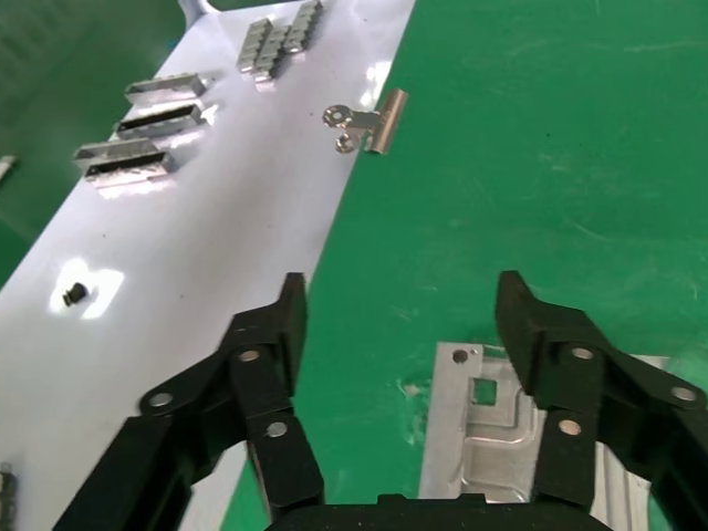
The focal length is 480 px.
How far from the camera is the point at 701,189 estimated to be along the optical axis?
0.293 metres

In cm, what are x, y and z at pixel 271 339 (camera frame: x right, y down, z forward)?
(-2.1, 1.9, 12.5)

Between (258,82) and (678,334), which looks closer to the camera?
(678,334)

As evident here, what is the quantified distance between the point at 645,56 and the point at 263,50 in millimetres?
557

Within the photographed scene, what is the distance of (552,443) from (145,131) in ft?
2.468

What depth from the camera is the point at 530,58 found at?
40.5 cm

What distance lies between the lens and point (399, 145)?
1.287 ft

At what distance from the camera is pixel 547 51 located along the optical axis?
1.325ft

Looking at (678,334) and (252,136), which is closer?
(678,334)

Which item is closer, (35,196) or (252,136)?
(252,136)

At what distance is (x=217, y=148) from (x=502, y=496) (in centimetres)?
58.1

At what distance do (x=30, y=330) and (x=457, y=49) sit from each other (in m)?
0.579

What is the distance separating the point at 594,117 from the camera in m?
0.350

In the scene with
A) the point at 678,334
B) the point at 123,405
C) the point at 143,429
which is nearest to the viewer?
the point at 143,429

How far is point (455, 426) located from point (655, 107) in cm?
27.3

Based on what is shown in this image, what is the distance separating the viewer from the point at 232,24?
853mm

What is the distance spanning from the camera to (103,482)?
3.36 inches

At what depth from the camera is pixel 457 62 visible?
0.428m

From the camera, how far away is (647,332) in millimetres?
254

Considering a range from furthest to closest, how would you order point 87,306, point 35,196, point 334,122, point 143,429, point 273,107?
1. point 35,196
2. point 273,107
3. point 87,306
4. point 334,122
5. point 143,429

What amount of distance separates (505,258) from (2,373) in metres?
0.584

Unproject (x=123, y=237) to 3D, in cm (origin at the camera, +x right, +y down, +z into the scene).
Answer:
(-29.8, -3.6, 63.0)

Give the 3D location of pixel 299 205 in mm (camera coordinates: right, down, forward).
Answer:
(-64, -71, 570)
